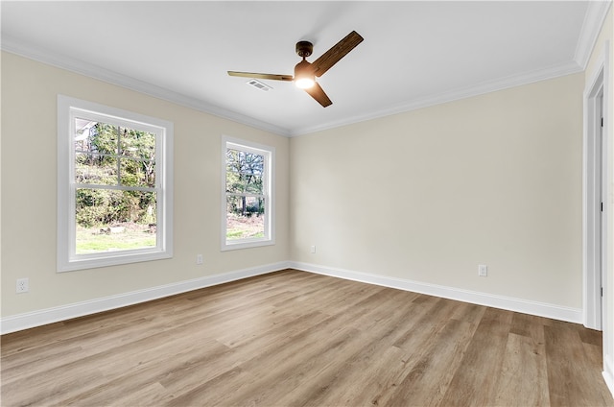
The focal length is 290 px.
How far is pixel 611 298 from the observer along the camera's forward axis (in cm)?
188

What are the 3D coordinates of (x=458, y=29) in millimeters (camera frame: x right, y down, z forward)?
(1261, -1453, 2395)

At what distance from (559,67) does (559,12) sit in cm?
101

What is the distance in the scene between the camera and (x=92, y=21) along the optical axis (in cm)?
234

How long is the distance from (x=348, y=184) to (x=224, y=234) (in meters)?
2.11

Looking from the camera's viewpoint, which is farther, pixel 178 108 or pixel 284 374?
pixel 178 108

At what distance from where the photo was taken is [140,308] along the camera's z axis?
10.6ft

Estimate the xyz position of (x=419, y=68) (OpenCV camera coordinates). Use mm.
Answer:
(1201, -1436, 3059)

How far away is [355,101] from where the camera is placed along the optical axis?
3.96 meters

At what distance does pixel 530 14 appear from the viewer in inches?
87.4

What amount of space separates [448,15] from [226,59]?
6.65 ft

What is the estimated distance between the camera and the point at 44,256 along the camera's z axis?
2.79 meters

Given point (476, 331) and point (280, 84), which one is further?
point (280, 84)

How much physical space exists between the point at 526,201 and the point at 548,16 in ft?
5.87

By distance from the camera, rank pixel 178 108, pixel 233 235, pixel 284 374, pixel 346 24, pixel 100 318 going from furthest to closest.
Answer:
pixel 233 235 > pixel 178 108 > pixel 100 318 > pixel 346 24 > pixel 284 374

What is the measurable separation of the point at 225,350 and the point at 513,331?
2.59m

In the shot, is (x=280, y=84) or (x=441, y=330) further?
(x=280, y=84)

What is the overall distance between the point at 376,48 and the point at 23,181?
3.52 meters

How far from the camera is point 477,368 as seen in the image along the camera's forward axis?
2.05 metres

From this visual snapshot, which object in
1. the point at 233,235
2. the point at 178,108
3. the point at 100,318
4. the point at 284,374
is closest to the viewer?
the point at 284,374

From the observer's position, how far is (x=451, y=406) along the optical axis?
1.65 metres

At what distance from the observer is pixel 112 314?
9.96 feet

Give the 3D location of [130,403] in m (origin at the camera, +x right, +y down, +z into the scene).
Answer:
(-1.02, 1.16, 1.66)
